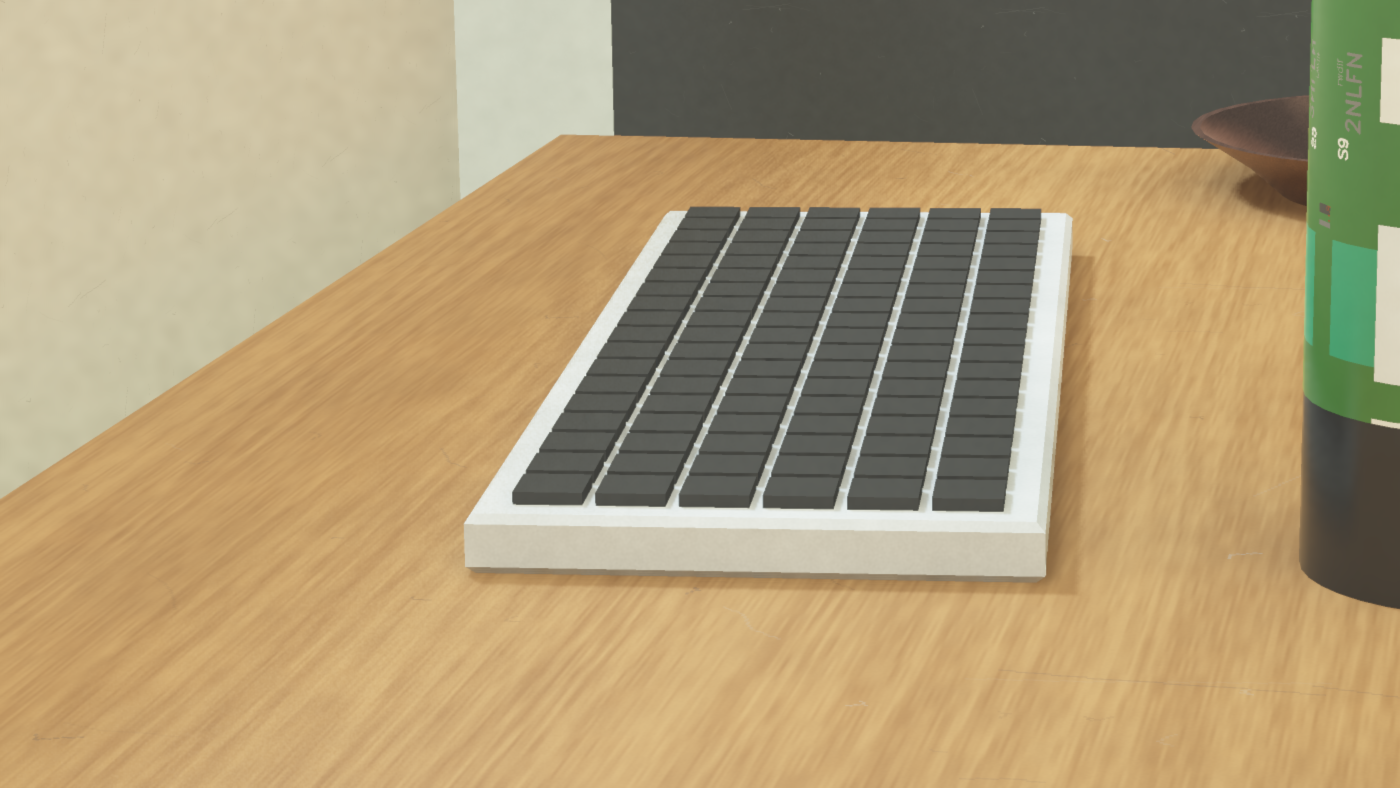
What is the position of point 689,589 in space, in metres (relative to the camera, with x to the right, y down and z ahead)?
(-0.002, 0.043, 0.796)

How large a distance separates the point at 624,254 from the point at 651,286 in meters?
0.130

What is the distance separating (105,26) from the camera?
1048 mm

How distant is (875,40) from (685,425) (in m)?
0.622

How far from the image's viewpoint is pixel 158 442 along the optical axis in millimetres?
930

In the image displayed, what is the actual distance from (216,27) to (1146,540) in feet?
1.405

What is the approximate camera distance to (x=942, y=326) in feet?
3.177

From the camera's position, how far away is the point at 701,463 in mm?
835

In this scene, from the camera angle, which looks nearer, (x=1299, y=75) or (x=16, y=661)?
(x=16, y=661)

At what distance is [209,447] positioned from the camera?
0.924 metres

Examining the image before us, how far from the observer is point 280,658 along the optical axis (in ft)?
2.471

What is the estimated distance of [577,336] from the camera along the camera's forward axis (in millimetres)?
1040

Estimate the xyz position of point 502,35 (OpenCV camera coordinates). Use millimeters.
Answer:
(-233, -423, 4242)

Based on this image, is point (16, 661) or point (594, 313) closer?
point (16, 661)

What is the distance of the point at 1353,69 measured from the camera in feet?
2.481

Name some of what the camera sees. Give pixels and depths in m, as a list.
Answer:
- keyboard (803, 405): 0.886 m

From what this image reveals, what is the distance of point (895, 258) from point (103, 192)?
233 millimetres
